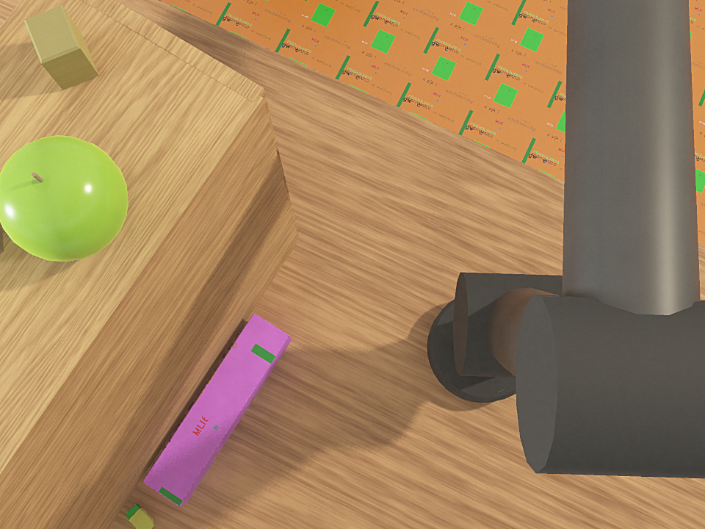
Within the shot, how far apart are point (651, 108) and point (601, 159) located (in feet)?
0.13

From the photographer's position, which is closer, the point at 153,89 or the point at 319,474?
the point at 153,89

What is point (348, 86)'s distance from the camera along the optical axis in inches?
36.81

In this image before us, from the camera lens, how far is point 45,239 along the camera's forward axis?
436mm

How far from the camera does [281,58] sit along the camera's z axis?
0.94m

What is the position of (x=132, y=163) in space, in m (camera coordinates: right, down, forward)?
(-0.143, -0.066, 0.505)

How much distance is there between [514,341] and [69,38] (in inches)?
13.63

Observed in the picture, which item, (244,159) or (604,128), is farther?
(244,159)

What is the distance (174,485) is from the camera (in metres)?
0.80

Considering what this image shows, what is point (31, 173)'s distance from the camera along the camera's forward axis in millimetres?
432

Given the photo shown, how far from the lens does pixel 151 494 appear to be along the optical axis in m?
0.83

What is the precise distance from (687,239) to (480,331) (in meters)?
0.26

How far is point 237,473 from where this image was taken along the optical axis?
0.84 metres

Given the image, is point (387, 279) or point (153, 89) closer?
point (153, 89)

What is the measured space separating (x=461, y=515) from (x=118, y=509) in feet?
1.19

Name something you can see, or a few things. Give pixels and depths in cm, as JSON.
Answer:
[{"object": "box", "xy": [217, 411], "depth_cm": 81.2}, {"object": "plug", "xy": [139, 518], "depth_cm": 81.7}]

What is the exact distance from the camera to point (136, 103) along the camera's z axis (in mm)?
514

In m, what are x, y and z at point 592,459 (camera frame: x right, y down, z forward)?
(0.114, 0.093, 0.371)
